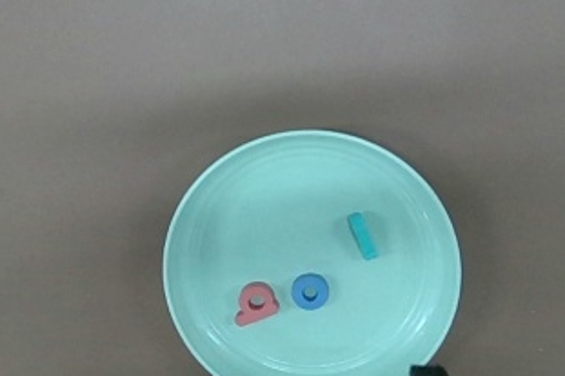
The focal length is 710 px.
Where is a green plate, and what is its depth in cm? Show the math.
Location: (264, 215)
Edges: (164, 271), (460, 271)
Size in pixels = 460 − 164 = 296 px
Physical size ≈ 19.7 cm
Depth = focal length × physical size ÷ size in pixels = 710 × 19.7 ÷ 296 = 47.3 cm
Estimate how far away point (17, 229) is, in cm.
50.8
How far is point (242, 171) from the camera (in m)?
0.477
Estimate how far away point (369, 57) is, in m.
0.469
